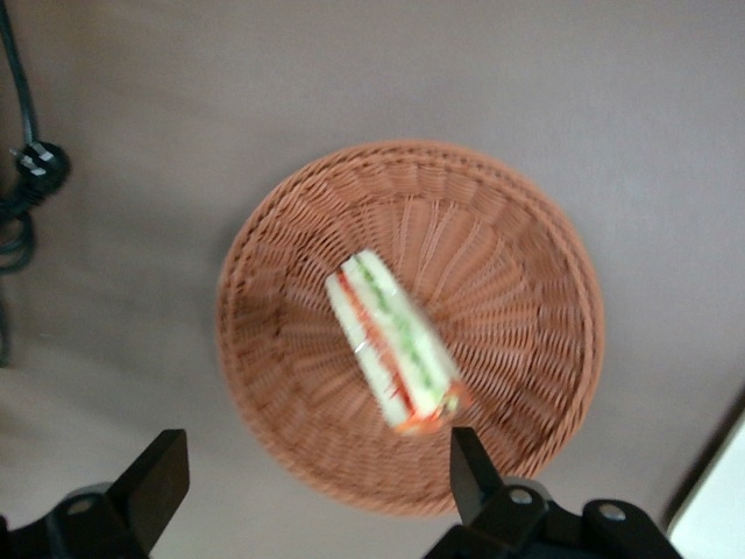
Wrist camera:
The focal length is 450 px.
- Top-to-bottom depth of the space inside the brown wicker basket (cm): 4 cm
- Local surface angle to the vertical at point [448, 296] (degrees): 87°
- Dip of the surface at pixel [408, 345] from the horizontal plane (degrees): 53°
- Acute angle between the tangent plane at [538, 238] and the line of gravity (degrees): 31°
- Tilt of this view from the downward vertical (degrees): 13°
